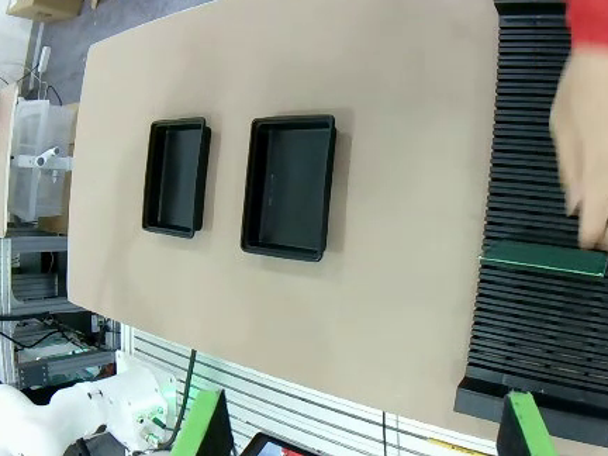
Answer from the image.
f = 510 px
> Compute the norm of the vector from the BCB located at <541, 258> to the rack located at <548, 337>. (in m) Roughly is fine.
About 0.08 m.
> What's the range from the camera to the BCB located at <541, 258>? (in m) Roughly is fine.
About 0.47 m.
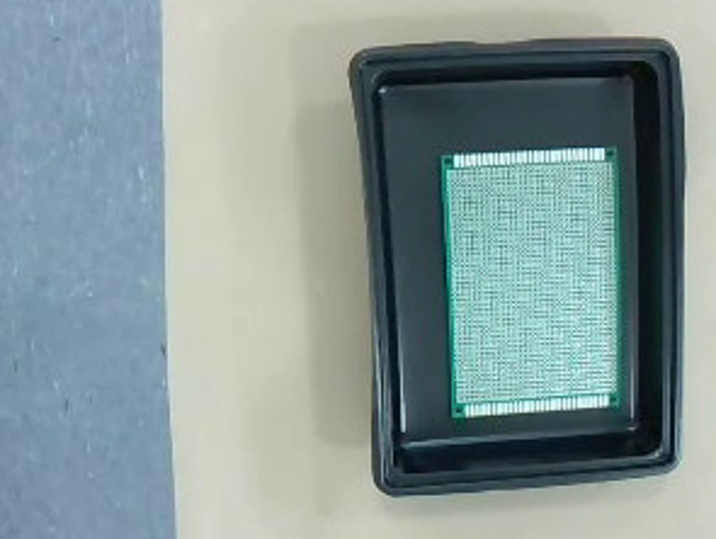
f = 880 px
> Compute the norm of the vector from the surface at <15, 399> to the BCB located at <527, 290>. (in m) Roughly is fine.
About 1.13 m.
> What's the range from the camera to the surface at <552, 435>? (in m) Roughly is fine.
About 0.40 m.
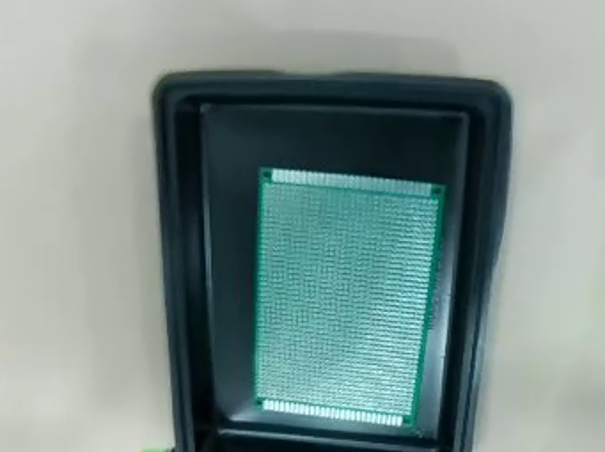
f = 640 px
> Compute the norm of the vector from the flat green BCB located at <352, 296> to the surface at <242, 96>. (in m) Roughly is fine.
About 0.10 m.
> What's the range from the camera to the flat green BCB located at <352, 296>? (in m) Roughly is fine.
About 0.28 m.
